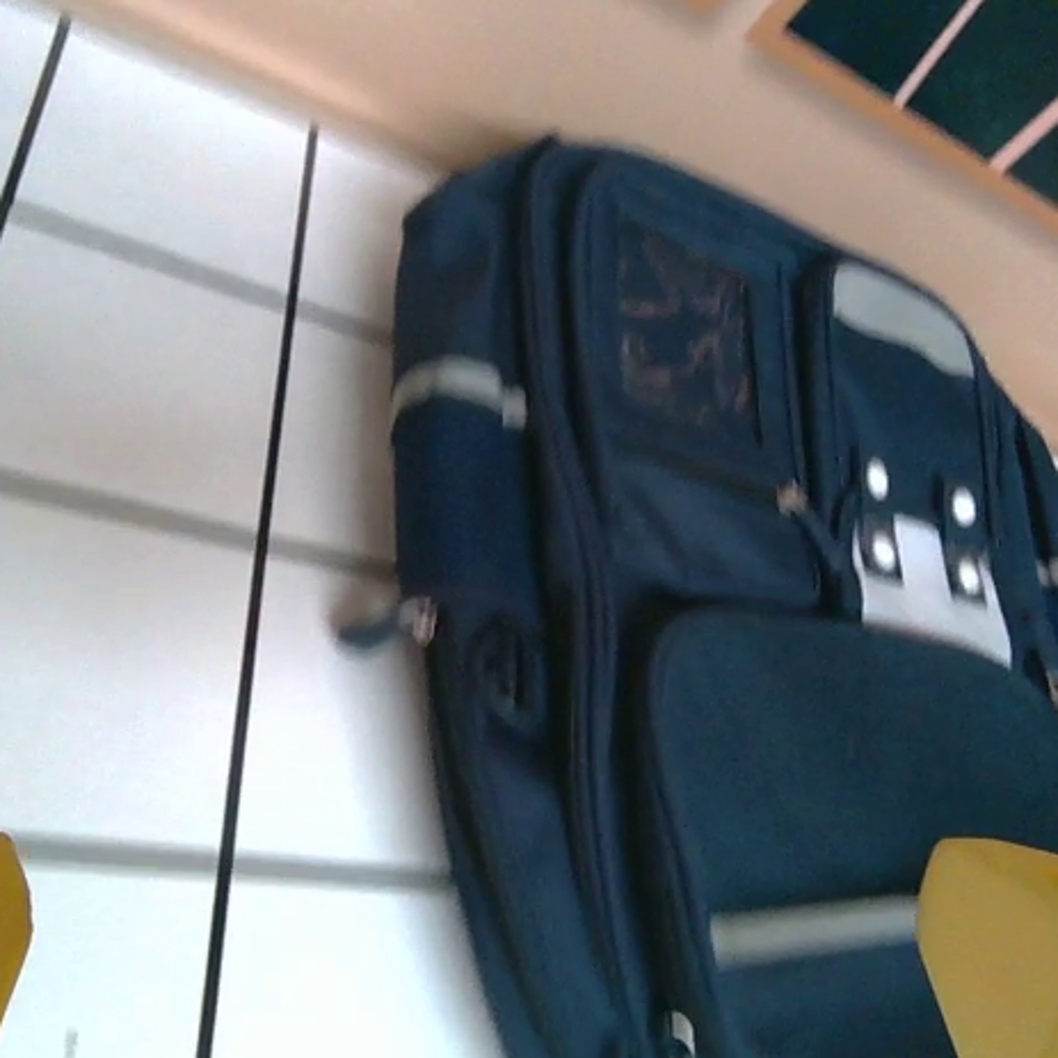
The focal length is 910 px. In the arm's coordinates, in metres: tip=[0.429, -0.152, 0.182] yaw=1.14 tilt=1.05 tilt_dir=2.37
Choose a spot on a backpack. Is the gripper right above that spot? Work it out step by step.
Backpack: at (750, 611)
Going straight down, the gripper lands at: (127, 974)
Gap right in the picture ≈ 0.174 m
Gap up in the picture ≈ 0.114 m
Picture right, in the arm's axes = (cos(yaw), sin(yaw)) = (cos(1.14), sin(1.14)) = (0.418, 0.909)
Picture up, in the arm's axes = (-sin(yaw), cos(yaw)) = (-0.909, 0.418)
Move = gap right * picture right + gap up * picture up = 0.174 * (0.418, 0.909) + 0.114 * (-0.909, 0.418) = (-0.031, 0.206) m
Target = tip + move = (0.429, -0.152) + (-0.031, 0.206) = (0.398, 0.054) m
Length of the move = sqrt((-0.031)^2 + 0.206^2) = 0.208 m
Lined up (within 0.02 m)? 0.208 >= 0.02, so no
